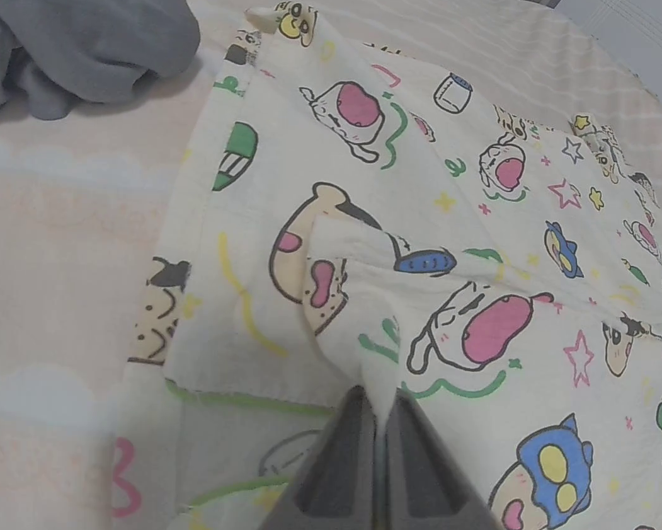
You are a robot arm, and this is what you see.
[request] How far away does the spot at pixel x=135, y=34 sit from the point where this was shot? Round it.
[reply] I'd say 10cm.
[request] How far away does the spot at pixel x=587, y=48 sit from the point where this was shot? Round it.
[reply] I'd say 52cm.
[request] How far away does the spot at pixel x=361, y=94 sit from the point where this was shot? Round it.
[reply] I'd say 14cm.
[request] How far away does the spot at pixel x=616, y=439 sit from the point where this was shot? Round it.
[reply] I'd say 10cm.
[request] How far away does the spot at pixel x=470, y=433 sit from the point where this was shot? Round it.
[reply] I'd say 9cm.
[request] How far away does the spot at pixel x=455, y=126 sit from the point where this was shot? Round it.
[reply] I'd say 19cm.
